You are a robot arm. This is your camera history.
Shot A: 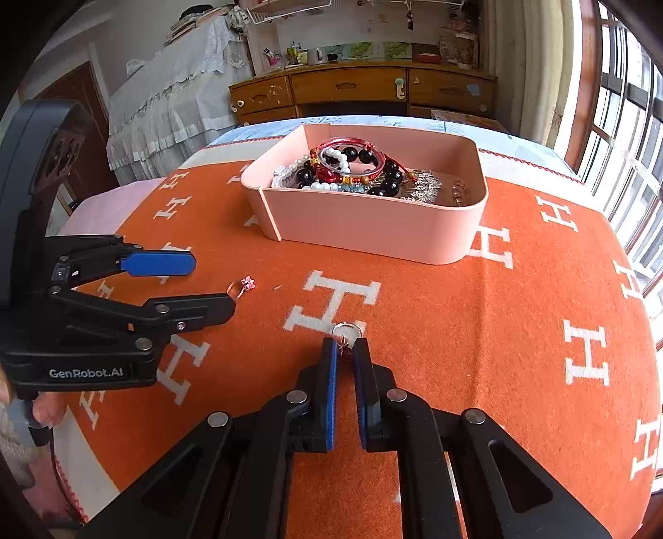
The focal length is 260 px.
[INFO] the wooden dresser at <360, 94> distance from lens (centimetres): 80.1
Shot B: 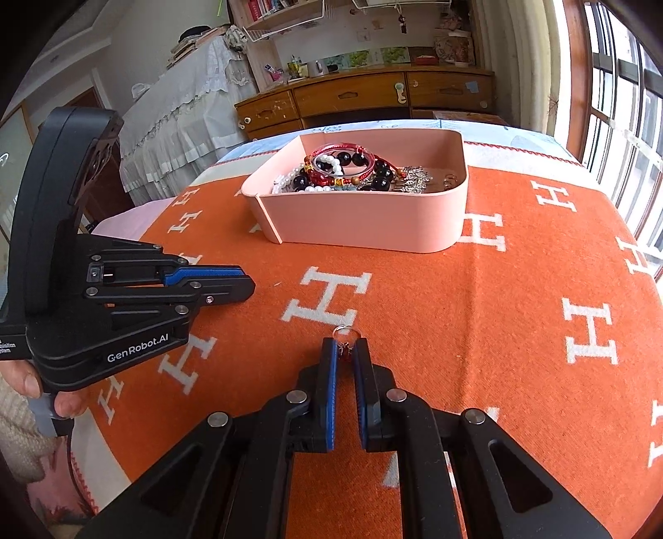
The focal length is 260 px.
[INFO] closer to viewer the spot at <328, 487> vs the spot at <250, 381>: spot at <328, 487>
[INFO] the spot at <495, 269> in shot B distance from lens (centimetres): 14.1
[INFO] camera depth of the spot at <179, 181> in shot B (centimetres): 131.1
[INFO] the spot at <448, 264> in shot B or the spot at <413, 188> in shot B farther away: spot at <413, 188> in shot B
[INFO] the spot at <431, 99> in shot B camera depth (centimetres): 73.7
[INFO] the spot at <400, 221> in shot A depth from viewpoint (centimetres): 13.8
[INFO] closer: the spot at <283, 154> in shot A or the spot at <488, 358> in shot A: spot at <488, 358> in shot A
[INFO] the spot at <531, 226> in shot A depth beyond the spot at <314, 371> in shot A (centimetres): 7.6
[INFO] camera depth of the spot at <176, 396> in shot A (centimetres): 12.1
